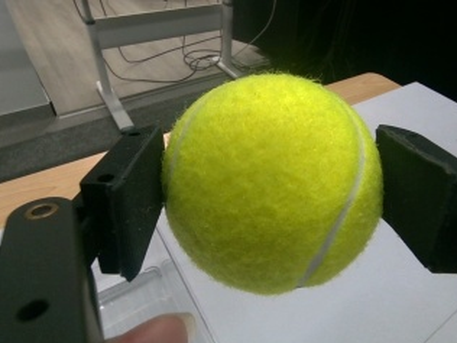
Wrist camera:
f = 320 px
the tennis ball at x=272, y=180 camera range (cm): 8.4
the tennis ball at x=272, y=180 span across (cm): 6.7
